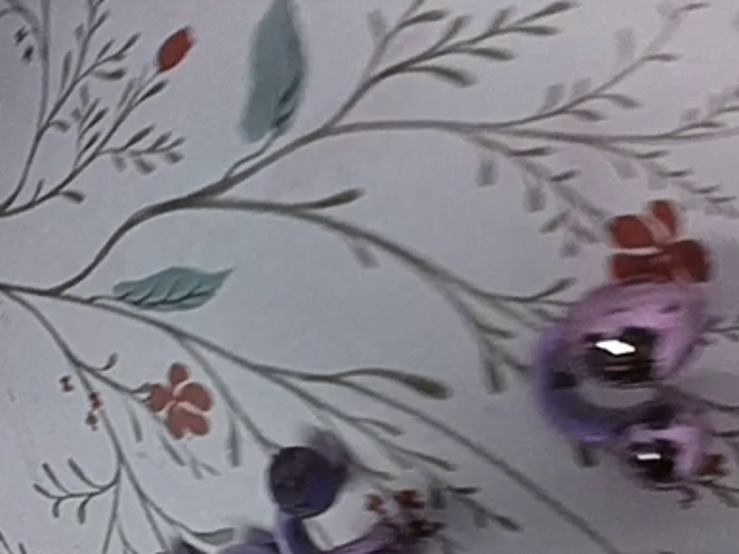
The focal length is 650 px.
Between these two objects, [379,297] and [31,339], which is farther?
[31,339]

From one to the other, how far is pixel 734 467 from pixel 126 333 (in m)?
0.111

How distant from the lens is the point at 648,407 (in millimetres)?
81

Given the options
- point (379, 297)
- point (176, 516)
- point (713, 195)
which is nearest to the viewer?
point (713, 195)

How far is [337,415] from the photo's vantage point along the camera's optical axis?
106mm

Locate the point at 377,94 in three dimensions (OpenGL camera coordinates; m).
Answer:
(0.001, 0.028, -0.099)

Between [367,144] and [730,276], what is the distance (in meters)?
0.057

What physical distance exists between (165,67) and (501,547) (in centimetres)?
10.3

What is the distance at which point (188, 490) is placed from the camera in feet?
0.397

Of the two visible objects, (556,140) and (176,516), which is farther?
(176,516)

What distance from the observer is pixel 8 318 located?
14.0 cm

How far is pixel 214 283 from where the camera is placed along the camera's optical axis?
0.114 metres

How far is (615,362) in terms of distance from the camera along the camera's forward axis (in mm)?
74

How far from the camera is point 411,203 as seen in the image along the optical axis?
0.098 meters

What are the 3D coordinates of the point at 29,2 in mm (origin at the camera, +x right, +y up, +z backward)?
(-80, 66, -131)

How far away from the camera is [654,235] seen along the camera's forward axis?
8.4 cm

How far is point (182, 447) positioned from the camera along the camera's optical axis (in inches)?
4.73

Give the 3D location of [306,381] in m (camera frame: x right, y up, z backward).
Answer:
(-0.011, -0.017, -0.107)

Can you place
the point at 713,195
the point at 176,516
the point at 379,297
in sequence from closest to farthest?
1. the point at 713,195
2. the point at 379,297
3. the point at 176,516

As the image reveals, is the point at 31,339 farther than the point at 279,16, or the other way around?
the point at 31,339

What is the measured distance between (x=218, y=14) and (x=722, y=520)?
118mm

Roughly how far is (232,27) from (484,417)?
7.8cm

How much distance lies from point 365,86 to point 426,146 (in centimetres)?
1.4
